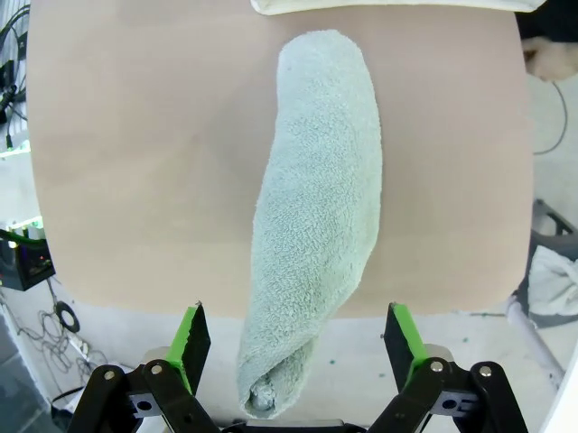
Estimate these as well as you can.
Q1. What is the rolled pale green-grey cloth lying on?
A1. A beige tabletop

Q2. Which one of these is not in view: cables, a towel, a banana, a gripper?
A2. Banana

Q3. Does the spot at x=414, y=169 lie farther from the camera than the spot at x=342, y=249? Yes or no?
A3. Yes

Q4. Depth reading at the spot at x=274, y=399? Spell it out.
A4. Ten centimetres

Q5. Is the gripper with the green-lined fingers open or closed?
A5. The gripper is open.

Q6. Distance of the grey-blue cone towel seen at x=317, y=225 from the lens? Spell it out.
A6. Fourteen centimetres

